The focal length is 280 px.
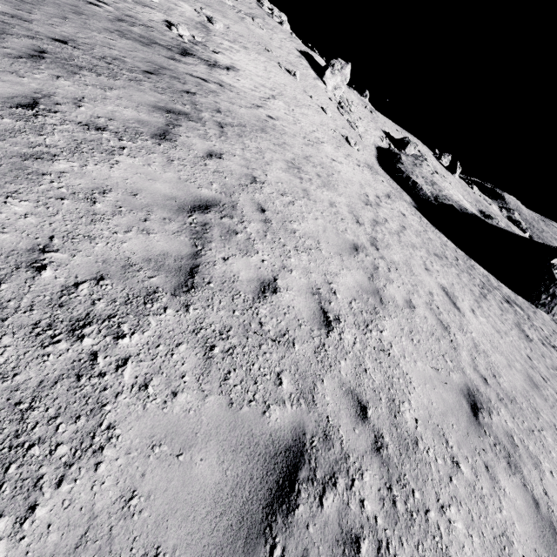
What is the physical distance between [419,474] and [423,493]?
0.19 meters

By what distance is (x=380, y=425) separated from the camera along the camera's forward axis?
3381mm

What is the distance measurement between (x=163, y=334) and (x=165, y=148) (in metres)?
4.42

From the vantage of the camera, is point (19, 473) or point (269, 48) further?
point (269, 48)

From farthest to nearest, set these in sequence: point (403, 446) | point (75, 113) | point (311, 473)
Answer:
point (75, 113)
point (403, 446)
point (311, 473)

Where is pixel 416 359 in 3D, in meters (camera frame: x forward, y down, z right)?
(4.96, 1.45, 2.46)

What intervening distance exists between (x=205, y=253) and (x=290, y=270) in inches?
58.3

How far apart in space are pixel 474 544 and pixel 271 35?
39.4m

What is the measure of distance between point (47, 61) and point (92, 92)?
1.15m

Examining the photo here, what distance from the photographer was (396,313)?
5871 millimetres

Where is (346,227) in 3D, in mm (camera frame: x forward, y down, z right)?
(8172, -1494, 2005)

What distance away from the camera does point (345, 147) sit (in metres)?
22.1

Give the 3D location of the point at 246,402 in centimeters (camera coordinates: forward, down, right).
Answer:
(280, 125, -32)

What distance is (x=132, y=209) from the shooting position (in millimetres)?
3971

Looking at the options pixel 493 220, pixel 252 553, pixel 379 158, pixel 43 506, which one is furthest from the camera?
pixel 493 220

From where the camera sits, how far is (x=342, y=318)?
4.64m

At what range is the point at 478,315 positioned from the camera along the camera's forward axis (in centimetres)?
937

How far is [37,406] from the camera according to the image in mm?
2033

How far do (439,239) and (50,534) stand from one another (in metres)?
22.7

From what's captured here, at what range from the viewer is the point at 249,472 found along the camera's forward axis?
2.36 meters

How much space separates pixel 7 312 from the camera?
2.36 m

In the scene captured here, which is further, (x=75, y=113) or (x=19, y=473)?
(x=75, y=113)

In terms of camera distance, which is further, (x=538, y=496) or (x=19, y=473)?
(x=538, y=496)
